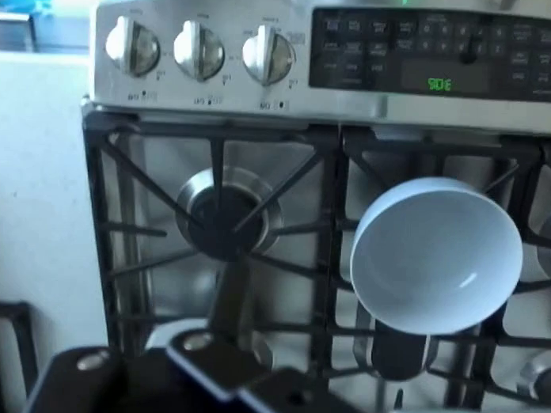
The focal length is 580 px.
Where in the image can you see any buttons?
(522,58)
teleop here, will the pale blue bowl fit between the pads at 30 centimeters open? Yes or no?
Yes
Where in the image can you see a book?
I can't find the book in this picture.
